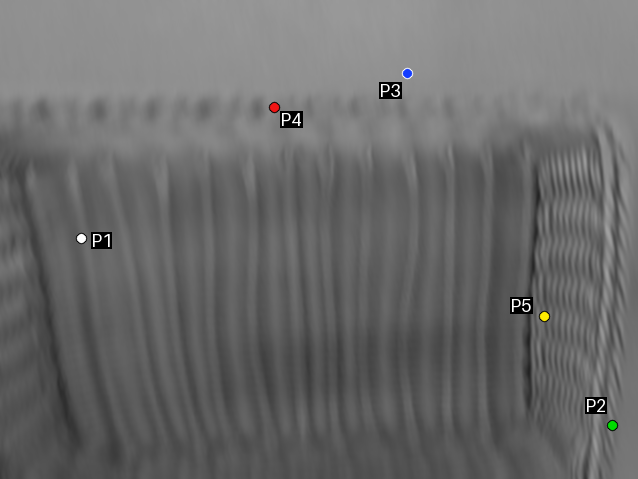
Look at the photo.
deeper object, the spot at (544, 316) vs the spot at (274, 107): the spot at (544, 316)
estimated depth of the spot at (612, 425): 39.7cm
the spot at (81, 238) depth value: 43.6cm
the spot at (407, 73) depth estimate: 41.6cm
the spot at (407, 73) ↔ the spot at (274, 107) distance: 9.0cm
